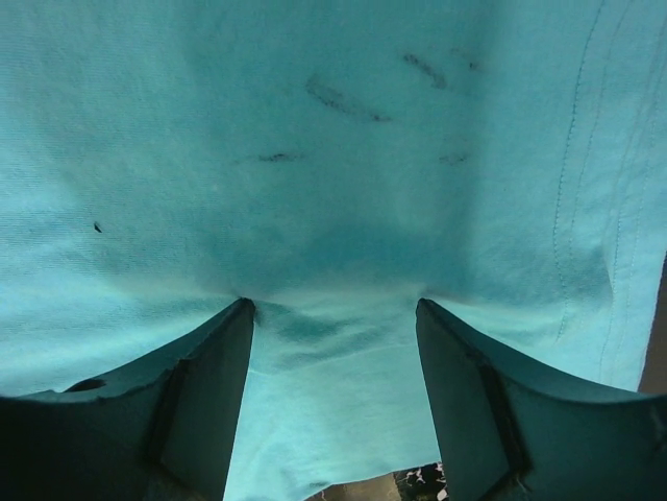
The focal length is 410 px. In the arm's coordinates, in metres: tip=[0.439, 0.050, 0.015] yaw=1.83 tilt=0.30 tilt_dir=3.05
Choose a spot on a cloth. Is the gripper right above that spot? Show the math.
Cloth: at (335, 162)
Spot straight below the gripper: (332, 307)
Error right in the image ≈ 0.002 m
Error up in the image ≈ 0.055 m
Image right, in the arm's axes = (cos(yaw), sin(yaw)) = (cos(1.83), sin(1.83)) = (-0.256, 0.967)
Image up, in the arm's axes = (-sin(yaw), cos(yaw)) = (-0.967, -0.256)
Move = error right · image right + error up · image up = 0.002 · (-0.256, 0.967) + 0.055 · (-0.967, -0.256) = (-0.054, -0.012) m
Goal = tip + move = (0.439, 0.050) + (-0.054, -0.012) = (0.385, 0.038) m
Length of the move = √((-0.054)² + (-0.012)²) = 0.055 m
Lined up (within 0.02 m)? 0.055 ≥ 0.02, so no
